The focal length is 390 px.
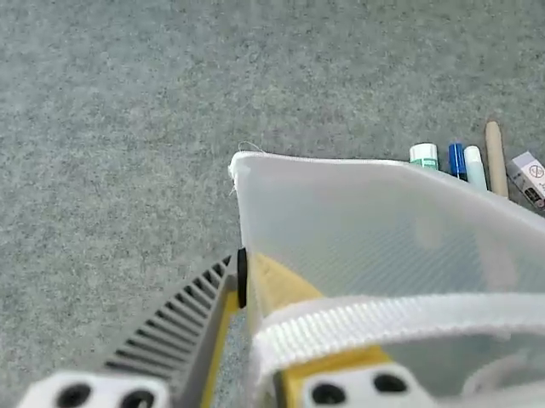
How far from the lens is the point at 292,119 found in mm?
314

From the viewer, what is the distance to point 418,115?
12.25 inches

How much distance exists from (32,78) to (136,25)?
100mm

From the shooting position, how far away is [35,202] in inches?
11.92

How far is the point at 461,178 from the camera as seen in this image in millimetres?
284

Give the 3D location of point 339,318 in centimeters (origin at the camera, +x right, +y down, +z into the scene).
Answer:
(1.5, 2.4, 7.8)

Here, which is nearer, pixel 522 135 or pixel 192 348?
pixel 192 348

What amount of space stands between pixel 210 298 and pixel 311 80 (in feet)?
0.879

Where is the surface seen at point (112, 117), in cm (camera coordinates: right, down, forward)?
(-12.4, -6.7, 32.0)

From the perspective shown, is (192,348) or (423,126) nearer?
(192,348)

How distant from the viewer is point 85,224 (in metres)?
0.296

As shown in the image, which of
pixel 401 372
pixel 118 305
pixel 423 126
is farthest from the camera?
pixel 423 126

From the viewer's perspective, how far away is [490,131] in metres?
0.300

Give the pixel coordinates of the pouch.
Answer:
[366, 229]

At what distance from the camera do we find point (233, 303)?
99 millimetres

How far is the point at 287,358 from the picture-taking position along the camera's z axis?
6.9 cm

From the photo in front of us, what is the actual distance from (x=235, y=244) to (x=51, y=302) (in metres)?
0.139

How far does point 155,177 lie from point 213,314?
0.778 feet
